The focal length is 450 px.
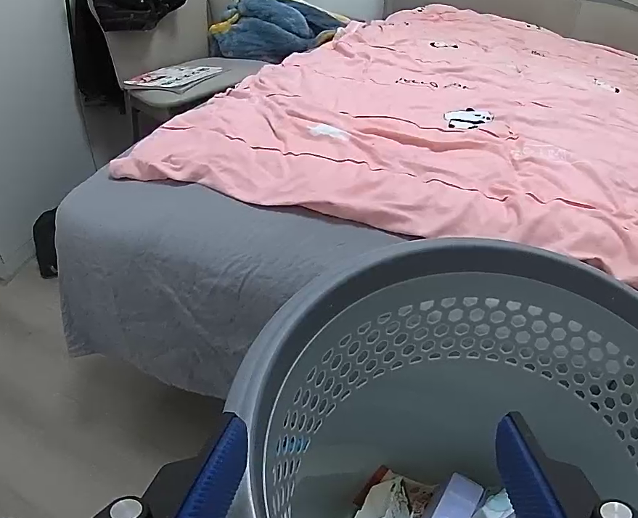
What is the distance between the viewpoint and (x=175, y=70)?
4.302 ft

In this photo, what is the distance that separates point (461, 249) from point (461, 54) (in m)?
1.189

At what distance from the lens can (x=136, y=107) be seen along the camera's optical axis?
128.5cm

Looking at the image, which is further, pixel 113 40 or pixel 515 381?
pixel 113 40

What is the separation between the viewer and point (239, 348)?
1.804 ft

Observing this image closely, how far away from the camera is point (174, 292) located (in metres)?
0.570

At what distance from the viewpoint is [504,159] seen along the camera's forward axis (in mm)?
627

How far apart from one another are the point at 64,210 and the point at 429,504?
2.190ft

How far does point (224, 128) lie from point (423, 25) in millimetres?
1228

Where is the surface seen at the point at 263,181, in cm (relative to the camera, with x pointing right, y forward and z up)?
(-7.6, 60.5, 10.7)

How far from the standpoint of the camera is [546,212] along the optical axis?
1.626ft

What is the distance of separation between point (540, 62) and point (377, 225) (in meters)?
1.179

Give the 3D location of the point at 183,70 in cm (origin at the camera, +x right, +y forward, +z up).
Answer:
(-44.1, 130.3, 61.3)

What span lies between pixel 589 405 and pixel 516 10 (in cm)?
211.6

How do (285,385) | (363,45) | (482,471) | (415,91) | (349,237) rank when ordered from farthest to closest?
(363,45) > (415,91) > (349,237) > (482,471) > (285,385)

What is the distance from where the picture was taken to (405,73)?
996 mm

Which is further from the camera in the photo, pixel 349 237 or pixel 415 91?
pixel 415 91

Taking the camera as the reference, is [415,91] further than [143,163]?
Yes

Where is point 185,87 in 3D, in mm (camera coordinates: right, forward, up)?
(-380, 1154, 486)

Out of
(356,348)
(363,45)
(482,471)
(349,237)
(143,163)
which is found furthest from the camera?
(363,45)

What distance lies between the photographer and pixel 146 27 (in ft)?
4.053

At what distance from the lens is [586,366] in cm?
25.1

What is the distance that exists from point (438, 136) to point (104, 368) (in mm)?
883
